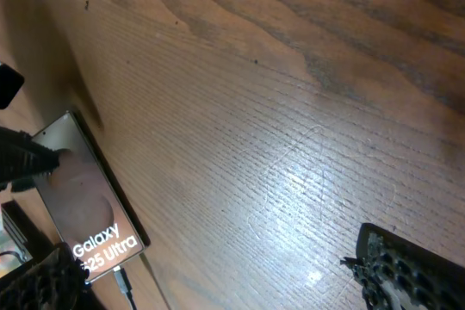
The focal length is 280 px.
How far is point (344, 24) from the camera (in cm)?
12.7
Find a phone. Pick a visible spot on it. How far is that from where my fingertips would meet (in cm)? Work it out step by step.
Where the fingertips would meet: pixel (204, 256), depth ≈ 9.5 cm
Phone: pixel (93, 223), depth ≈ 29.3 cm
Forward = object depth − fingertip depth = 29.3 − 9.5 = 19.8 cm
Right of the fingertips ≈ -11.7 cm
Down from the fingertips ≈ 3.8 cm
Straight-line distance = √(forward² + right² + down²) = √(19.8² + (-11.7)² + 3.8²) = 23.3 cm
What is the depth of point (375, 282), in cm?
8.3
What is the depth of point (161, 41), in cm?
19.6
